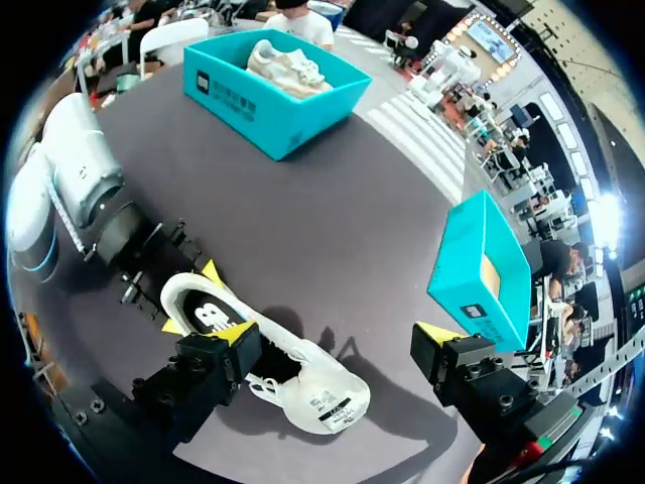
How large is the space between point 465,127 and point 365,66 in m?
2.608

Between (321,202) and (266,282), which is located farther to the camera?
(321,202)

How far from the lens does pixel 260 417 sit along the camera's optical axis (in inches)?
8.97

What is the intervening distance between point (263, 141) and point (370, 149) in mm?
278

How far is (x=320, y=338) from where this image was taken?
311 millimetres

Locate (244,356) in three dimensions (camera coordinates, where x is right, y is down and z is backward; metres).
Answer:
(-0.044, 0.051, -0.084)

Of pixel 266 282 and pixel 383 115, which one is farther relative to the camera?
pixel 383 115

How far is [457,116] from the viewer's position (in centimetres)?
369.2

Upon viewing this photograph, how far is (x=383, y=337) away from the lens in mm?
356

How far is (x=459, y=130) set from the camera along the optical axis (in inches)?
129.93

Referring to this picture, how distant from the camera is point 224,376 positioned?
0.066 meters

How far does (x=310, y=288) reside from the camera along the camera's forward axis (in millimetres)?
330

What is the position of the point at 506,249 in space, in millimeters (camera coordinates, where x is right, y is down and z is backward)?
(557, 5, -535)

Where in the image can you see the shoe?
[292, 372]

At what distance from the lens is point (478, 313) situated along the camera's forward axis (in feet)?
1.252

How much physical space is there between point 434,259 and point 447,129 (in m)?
3.715

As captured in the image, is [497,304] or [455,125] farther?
[455,125]

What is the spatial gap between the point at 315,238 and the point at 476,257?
31.1 centimetres
